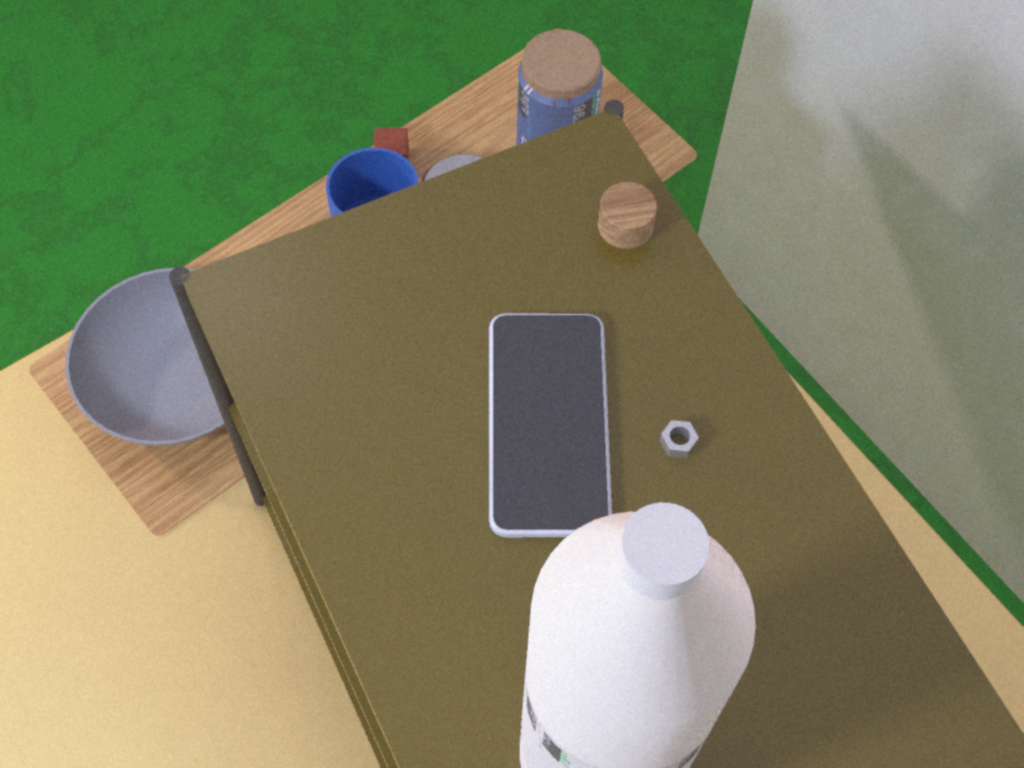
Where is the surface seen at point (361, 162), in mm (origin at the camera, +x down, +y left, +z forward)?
(-206, 140, 1305)

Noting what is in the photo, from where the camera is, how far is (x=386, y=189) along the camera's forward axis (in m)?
1.35

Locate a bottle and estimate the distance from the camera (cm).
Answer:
(633,643), 50.7 cm

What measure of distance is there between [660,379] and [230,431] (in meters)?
0.38

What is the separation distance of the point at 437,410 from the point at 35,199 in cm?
148.9

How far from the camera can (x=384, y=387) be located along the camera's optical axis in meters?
0.86

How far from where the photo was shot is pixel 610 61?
228.2cm

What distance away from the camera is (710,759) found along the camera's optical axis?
756 millimetres

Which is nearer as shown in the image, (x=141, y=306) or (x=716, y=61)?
(x=141, y=306)

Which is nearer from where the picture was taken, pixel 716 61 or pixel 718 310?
pixel 718 310

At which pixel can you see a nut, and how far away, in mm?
(682,430), 841 mm

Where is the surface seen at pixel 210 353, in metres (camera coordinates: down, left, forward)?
(-0.021, 0.209, 0.972)

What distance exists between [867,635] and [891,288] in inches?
39.65

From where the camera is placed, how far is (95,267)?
2.09 metres

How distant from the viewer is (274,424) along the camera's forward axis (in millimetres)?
845

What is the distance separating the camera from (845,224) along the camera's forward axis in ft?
5.69

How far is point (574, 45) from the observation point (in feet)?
4.15

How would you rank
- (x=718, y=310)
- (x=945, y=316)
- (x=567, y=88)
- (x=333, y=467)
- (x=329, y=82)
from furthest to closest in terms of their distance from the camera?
(x=329, y=82)
(x=945, y=316)
(x=567, y=88)
(x=718, y=310)
(x=333, y=467)

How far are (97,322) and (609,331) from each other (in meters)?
0.57
